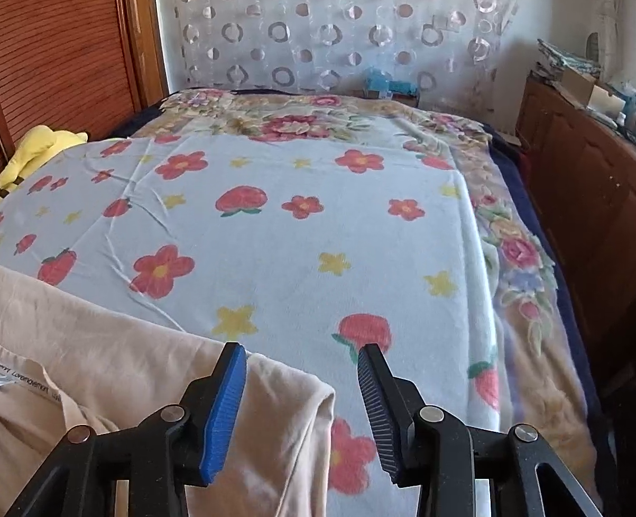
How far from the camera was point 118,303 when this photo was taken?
0.531ft

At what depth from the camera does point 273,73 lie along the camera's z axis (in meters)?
1.850

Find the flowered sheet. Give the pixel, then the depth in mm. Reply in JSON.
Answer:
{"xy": [304, 249], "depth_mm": 196}

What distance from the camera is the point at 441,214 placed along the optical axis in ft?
0.748

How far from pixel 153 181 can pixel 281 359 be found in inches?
8.32

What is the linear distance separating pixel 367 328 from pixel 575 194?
1.446 metres

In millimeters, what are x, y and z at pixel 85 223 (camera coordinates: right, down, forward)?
(-194, -32, 222)

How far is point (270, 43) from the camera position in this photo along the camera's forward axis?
1.709 metres

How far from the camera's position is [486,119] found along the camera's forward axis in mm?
1722

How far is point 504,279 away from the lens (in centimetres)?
53.2

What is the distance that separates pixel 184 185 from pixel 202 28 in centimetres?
213.9

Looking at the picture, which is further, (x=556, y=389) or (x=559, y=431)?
(x=556, y=389)

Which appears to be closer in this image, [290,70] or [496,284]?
[496,284]

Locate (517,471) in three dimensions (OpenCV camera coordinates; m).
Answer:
(0.045, 0.046, 0.050)

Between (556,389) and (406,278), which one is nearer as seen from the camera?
(406,278)

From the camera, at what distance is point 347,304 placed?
169 millimetres

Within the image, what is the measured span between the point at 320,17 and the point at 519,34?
1.206m

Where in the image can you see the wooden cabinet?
(610, 186)

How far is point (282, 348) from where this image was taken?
0.487 ft
